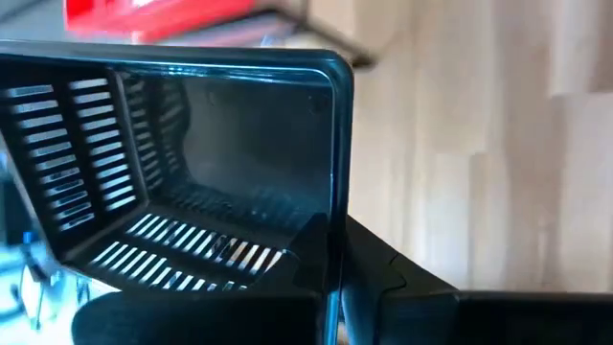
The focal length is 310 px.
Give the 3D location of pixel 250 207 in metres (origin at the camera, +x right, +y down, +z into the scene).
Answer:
(-0.031, 0.017, 0.165)

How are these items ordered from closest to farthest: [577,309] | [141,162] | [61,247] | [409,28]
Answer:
[577,309] < [61,247] < [141,162] < [409,28]

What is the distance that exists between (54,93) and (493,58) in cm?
31.7

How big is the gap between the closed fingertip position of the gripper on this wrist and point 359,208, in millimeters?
241

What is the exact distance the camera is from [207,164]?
16.6cm

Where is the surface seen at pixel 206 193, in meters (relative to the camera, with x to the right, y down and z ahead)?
(-0.057, 0.010, 0.174)

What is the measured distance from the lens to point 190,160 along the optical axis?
0.556ft

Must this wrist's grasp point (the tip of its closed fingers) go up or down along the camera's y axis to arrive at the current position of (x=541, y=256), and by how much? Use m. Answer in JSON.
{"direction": "down", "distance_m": 0.050}

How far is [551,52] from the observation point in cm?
25.1

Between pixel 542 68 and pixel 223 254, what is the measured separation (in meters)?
0.287

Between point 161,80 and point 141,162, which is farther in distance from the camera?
point 141,162

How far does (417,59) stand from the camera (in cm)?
30.5

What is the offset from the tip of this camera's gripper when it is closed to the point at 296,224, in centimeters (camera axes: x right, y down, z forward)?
(-1.6, 0.6, 4.8)

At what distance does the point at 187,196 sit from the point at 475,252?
259 millimetres

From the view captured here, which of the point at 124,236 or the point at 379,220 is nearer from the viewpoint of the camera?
the point at 124,236

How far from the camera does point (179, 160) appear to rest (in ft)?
0.564

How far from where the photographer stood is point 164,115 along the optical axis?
0.536 ft

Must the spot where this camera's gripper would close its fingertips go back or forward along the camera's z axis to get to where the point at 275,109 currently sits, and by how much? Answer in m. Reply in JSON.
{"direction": "forward", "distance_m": 0.029}

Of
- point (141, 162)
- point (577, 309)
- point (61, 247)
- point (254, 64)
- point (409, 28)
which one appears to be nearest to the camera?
point (577, 309)

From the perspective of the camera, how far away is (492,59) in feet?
0.894

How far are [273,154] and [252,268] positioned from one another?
5.6 cm

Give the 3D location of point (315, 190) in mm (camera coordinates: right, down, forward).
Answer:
(3, 7, 146)

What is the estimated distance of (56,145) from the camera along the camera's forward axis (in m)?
0.146

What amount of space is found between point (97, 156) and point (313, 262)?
14.7 centimetres

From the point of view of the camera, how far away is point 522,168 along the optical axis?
26.6 cm

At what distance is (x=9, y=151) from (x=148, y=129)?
58mm

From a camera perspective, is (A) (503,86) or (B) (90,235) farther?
(A) (503,86)
